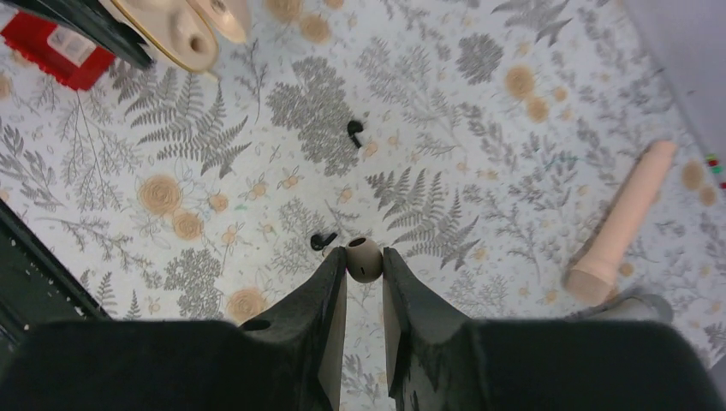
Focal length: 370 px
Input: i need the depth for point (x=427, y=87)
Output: 42.7 centimetres
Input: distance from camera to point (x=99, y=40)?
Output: 15.3 centimetres
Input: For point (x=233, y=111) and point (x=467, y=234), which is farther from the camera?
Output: Point (x=467, y=234)
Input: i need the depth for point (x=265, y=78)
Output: 39.1 centimetres
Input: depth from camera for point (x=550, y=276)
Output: 47.2 centimetres
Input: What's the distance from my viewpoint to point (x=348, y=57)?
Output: 40.7 centimetres
